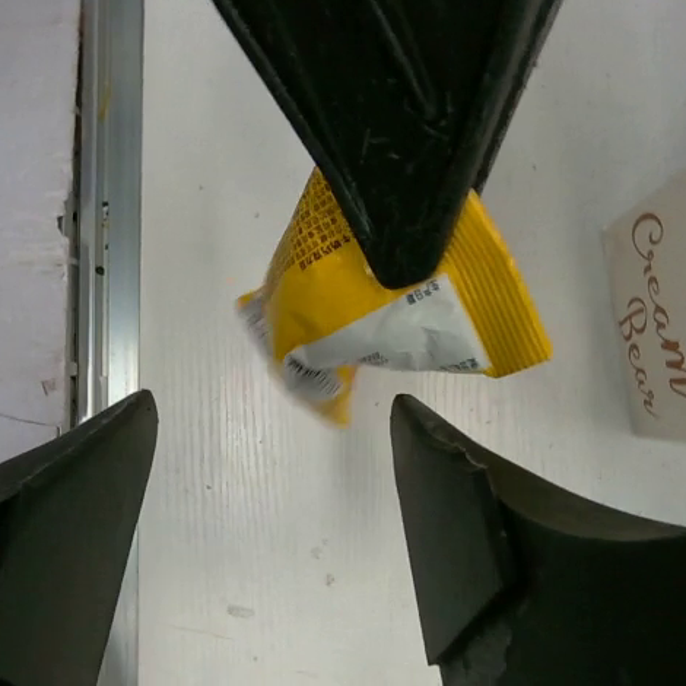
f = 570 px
> Tell me how much farther the gripper must advance to line up with the metal rail at pixel (108, 190). (Unit: mm) No need to be exact.
205
> Left of the end effector or right of it, where's the packet at pixel (399, 298)?
right
> Which way is the metal rail at pixel (108, 190), left or right of the gripper jaws?
left
> I'd like the distance from the camera to the packet at pixel (399, 298). (Unit: mm) No need to be exact.
123
